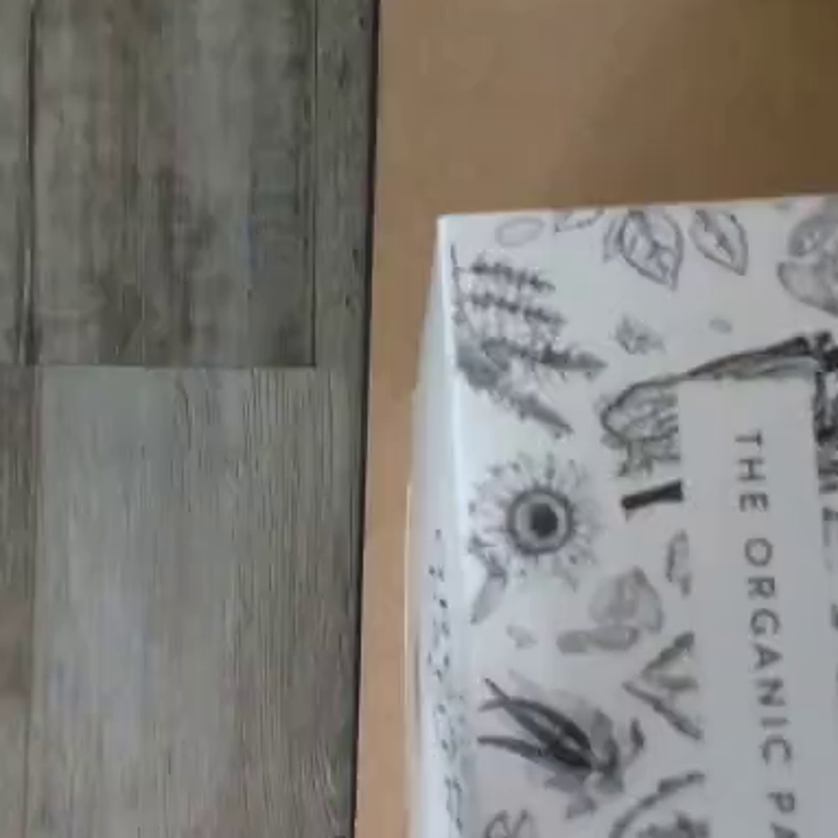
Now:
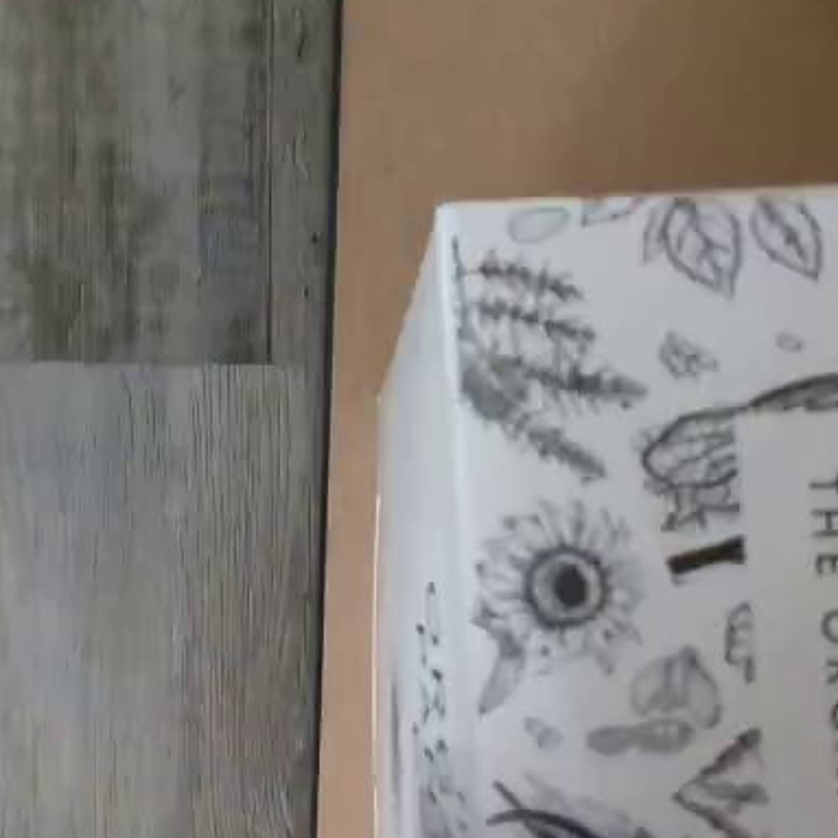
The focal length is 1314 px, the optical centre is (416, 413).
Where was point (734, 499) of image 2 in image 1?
[674, 451]
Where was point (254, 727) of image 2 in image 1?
[300, 703]
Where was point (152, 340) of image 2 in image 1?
[206, 346]
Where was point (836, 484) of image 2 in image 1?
[757, 438]
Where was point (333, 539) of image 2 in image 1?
[370, 524]
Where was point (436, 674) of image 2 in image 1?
[442, 603]
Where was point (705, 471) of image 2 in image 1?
[652, 428]
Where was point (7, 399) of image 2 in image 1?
[75, 401]
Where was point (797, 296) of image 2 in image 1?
[727, 288]
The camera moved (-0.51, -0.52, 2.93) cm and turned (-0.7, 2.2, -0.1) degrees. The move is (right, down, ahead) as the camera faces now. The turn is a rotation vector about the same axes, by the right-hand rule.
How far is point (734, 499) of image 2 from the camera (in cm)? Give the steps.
Match in image 1: (674, 451)
Lens distortion: small
Corrected for the turn = (674, 451) rotated by (0.7, -2.2, 0.1) degrees = (622, 435)
Parallax in x = 622 − 734 = -112 px
Pixels from centre = 622 − 416 = 206 px
Depth = (focal length × move right − pixels from centre × move ahead) / parallax = (1314 × (-0.51) − 206 × 2.93) / (-112) = (-670.14 − 603.58) / (-112) = -1273.72 / (-112) = 11.4 cm
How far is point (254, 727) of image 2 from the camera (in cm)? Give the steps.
Match in image 1: (300, 703)
Lens distortion: small
Corrected for the turn = (300, 703) rotated by (0.7, -2.2, 0.1) degrees = (249, 687)
Parallax in y = 687 − 727 = -40 px
Pixels from centre = 687 − 413 = 274 px
Depth = (focal length × move down − pixels from centre × move ahead) / parallax = (1314 × (-0.52) − 274 × 2.93) / (-40) = (-683.28 − 802.82) / (-40) = -1486.1 / (-40) = 37.2 cm
